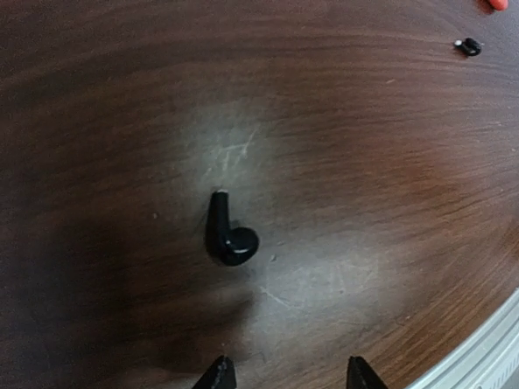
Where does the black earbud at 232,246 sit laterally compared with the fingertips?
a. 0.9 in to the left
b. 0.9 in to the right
a. 0.9 in to the left
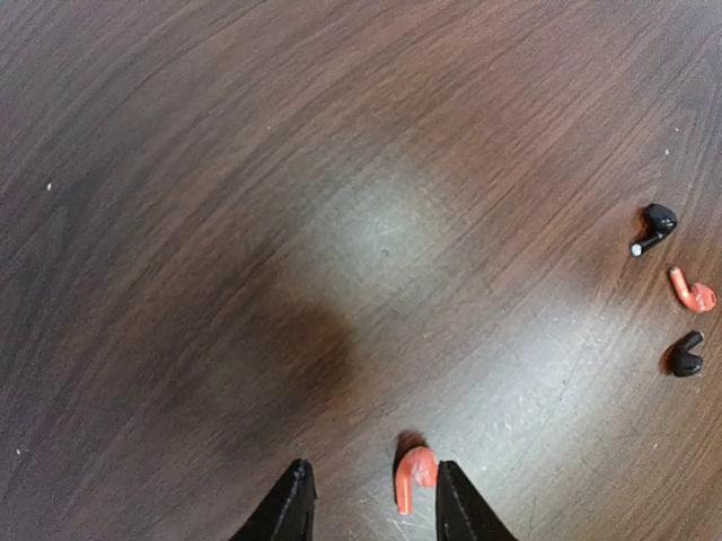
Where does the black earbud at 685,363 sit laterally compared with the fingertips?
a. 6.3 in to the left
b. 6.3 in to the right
b. 6.3 in to the right
